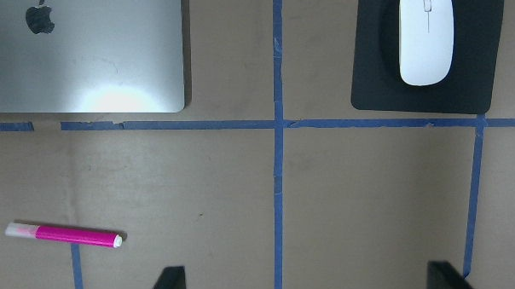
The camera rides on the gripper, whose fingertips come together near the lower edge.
- Describe the move, relative to the hand, that would put the fingertips at the white mouse. A rough figure will do. Reply in plain English.
- In the end effector's own frame, reaching the white mouse takes a move of 15 cm right, 14 cm up and 27 cm forward.
- How far are the pincers' tips from the magenta pen? A rough figure will do. Reply in plain English.
- Measured from the fingertips, the magenta pen is 41 cm away.
